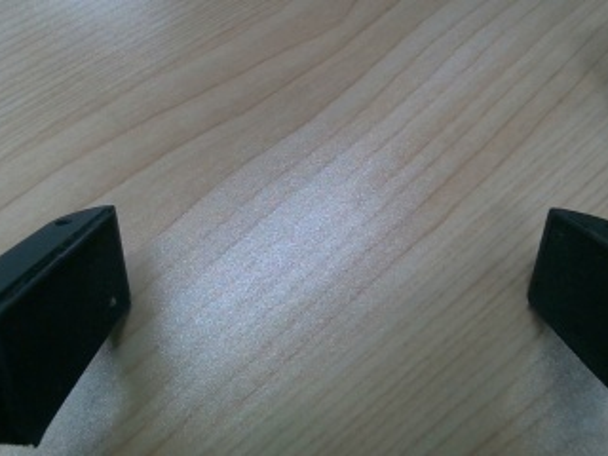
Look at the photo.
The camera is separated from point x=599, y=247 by 2.6 inches.
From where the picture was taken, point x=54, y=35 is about 5.1 inches away.
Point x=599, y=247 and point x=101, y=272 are 3.4 inches apart.
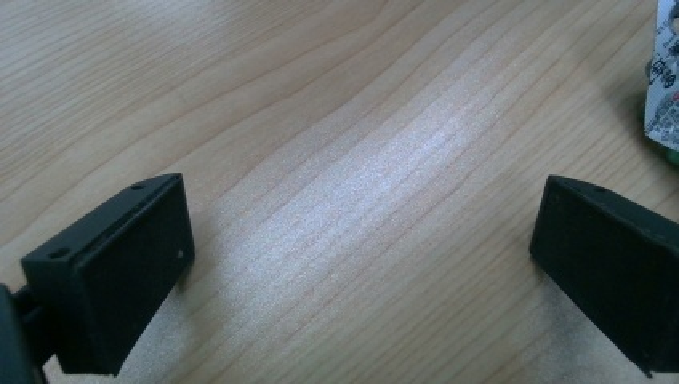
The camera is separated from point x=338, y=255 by 3.9 inches.
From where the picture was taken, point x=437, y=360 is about 3.5 inches away.
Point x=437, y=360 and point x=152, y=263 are 2.8 inches apart.
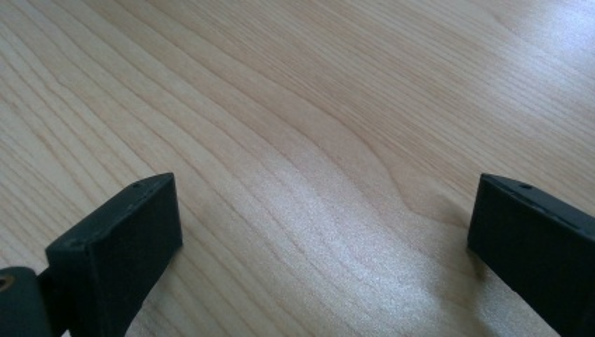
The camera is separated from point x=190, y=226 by 3.9 inches.
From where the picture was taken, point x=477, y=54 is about 5.2 inches away.
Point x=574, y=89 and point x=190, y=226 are 6.3 inches apart.
